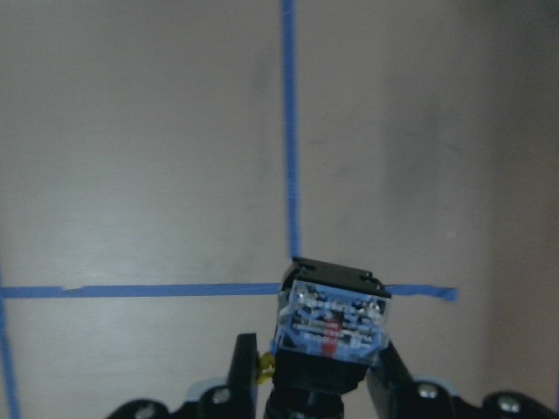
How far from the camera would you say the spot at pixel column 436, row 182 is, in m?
0.322
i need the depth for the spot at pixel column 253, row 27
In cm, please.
30.0
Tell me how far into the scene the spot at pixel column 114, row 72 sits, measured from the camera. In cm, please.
30.3
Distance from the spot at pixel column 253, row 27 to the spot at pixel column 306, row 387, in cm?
25.8
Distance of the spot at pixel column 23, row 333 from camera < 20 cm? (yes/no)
No.
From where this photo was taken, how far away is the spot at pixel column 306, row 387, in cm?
13.3
